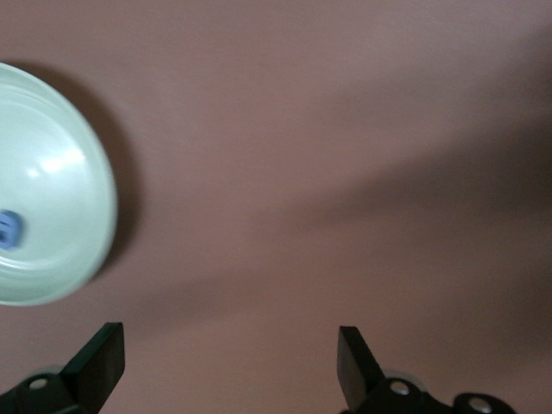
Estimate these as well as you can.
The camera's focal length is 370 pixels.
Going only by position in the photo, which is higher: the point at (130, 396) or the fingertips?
the fingertips

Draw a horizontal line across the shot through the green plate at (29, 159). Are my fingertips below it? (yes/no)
yes

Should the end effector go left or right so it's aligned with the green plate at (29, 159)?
left

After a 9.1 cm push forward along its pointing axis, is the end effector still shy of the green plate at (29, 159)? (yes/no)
yes

